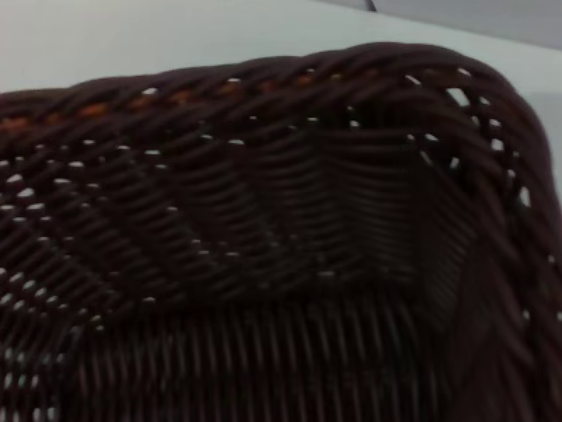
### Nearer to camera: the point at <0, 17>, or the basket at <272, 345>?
The basket at <272, 345>.

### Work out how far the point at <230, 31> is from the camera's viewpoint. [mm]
Depth: 357 mm.

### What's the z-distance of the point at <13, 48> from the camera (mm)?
Close to 399 mm.

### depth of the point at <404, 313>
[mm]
Around 290 mm.

